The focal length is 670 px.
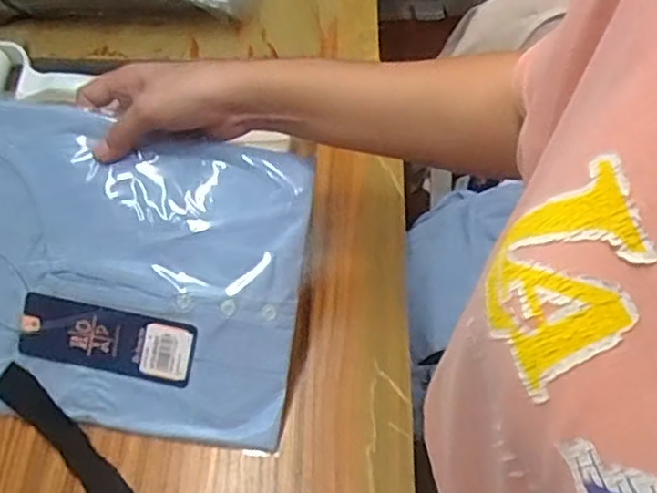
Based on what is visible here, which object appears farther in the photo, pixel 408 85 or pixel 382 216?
pixel 382 216

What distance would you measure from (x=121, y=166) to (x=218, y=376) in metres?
0.157

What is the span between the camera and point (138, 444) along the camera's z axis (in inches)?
18.44

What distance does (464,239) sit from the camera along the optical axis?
103.1 centimetres

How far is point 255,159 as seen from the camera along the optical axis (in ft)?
1.514

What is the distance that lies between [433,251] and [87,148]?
67.4 cm

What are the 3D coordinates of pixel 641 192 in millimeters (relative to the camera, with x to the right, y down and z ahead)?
(88, -15, 187)

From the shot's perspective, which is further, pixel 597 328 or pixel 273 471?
pixel 273 471

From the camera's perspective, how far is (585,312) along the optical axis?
196 mm

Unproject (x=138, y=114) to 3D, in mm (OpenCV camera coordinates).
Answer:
(-121, -84, 426)

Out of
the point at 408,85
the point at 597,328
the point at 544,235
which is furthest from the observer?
the point at 408,85

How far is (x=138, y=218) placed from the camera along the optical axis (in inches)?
18.00

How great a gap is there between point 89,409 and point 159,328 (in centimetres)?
7.4

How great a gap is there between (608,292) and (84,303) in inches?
14.47

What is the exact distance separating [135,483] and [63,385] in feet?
0.270

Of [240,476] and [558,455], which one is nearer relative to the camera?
[558,455]

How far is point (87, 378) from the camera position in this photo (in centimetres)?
47.0

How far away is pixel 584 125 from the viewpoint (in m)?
0.230

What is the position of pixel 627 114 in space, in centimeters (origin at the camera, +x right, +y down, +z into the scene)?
(9.0, -4.0, 20.0)

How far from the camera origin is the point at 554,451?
0.206 meters

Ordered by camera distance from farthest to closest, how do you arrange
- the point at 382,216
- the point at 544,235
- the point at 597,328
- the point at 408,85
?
1. the point at 382,216
2. the point at 408,85
3. the point at 544,235
4. the point at 597,328

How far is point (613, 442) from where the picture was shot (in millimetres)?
188

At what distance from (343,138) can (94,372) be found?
0.766ft
